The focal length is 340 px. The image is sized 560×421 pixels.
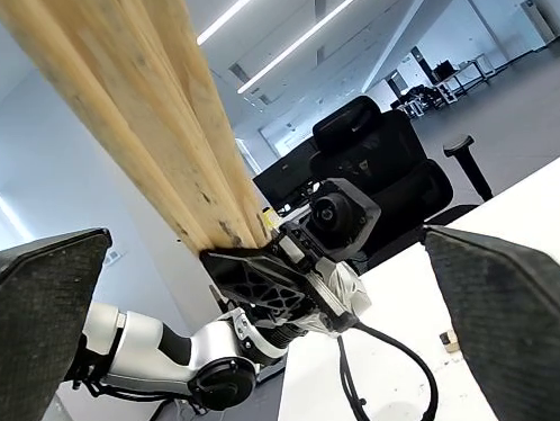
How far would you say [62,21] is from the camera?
7.7 cm

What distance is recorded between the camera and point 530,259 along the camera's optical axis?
6.2cm

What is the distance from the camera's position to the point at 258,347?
0.338 meters

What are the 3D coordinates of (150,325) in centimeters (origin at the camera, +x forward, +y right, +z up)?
(33.4, -13.0, -11.5)

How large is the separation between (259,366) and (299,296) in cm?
21.5

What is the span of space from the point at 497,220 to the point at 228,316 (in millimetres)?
485

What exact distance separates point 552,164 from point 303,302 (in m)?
0.664

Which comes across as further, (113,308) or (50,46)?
(113,308)

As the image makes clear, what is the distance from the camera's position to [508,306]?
63 millimetres

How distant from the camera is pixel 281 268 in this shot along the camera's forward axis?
17.8cm

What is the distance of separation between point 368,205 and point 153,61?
16.2cm

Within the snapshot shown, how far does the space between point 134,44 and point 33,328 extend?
6.7 centimetres

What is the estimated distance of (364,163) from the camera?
1543mm

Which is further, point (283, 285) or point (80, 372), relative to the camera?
point (80, 372)

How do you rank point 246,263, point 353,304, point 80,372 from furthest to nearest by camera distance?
point 80,372 → point 353,304 → point 246,263

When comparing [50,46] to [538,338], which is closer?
[538,338]

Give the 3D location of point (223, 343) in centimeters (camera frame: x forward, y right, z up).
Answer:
(35.0, -5.9, -13.8)

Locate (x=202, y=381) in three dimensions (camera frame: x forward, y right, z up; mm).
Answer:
(331, -76, -168)

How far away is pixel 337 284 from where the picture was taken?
21.8cm

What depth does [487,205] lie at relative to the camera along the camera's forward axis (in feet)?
2.183

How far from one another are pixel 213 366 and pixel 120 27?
12.67 inches

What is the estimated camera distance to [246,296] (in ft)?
0.566

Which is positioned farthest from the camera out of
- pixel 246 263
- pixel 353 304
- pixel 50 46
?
pixel 353 304
